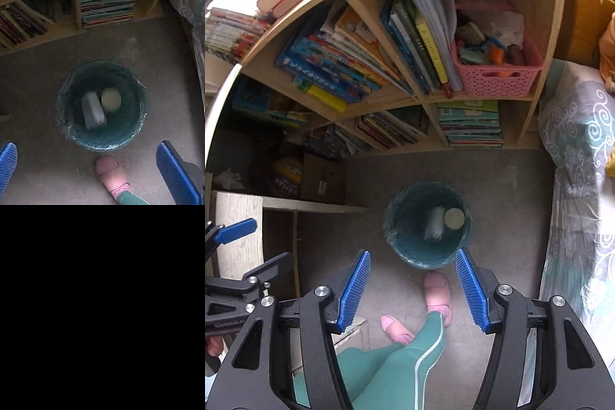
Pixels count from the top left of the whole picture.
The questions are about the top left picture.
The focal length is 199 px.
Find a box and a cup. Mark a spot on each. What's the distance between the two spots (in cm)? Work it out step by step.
Box: pixel (93, 109), depth: about 69.1 cm
Cup: pixel (110, 99), depth: about 70.1 cm
Gap in the image plane: about 7.2 cm
Depth gap = 70.1 - 69.1 = 1.0 cm
Straight-line distance = sqrt(gap in the image plane^2 + depth gap^2) = sqrt(7.2^2 + 1.0^2) = 7.3 cm
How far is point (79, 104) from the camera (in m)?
0.71
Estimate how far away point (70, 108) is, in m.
0.62
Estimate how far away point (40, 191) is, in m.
0.76
